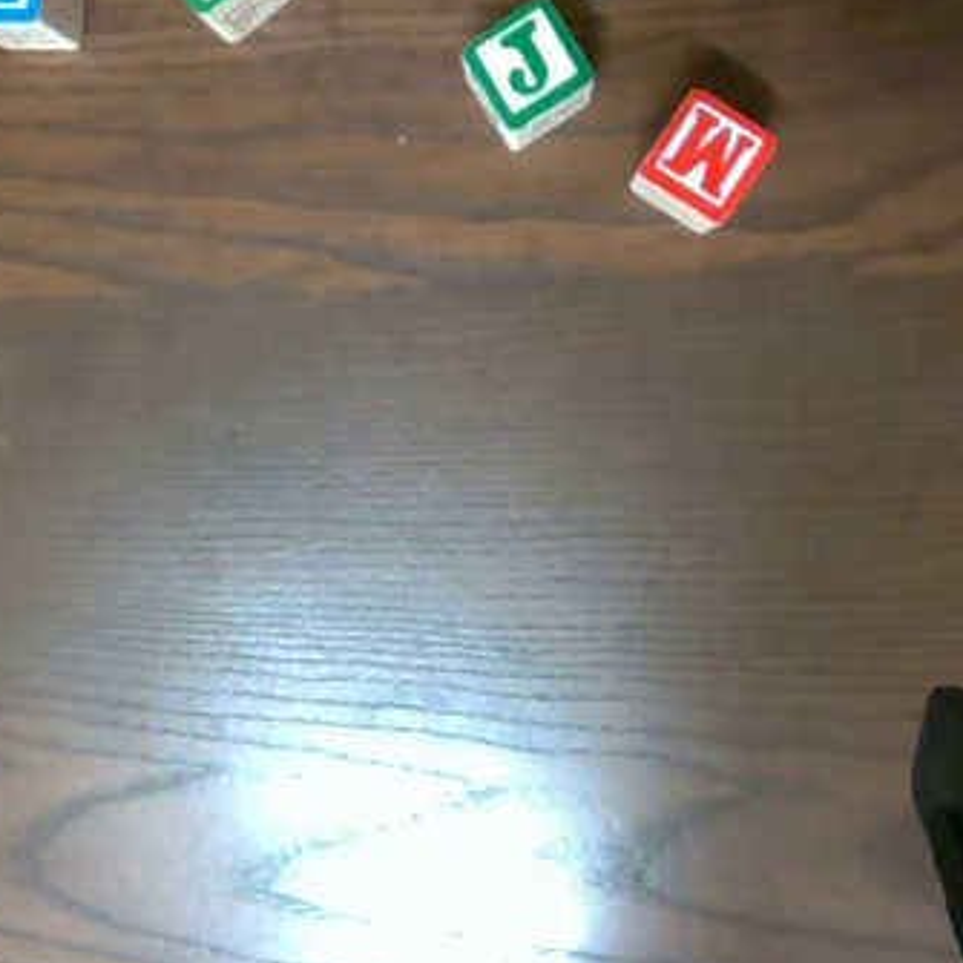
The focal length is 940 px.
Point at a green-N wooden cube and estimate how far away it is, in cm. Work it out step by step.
Pixel: (527, 67)
Edges: (481, 104), (577, 42)
Apparent size = √((577 - 481)² + (104 - 42)²) = 114 px
Physical size ≈ 3.3 cm
Depth = focal length × physical size / apparent size = 940 × 3.3 / 114 = 27.2 cm
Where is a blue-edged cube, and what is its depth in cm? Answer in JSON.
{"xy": [24, 21], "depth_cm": 29.5}
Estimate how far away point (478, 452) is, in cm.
32.4
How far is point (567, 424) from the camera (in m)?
0.319
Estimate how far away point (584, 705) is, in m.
0.331
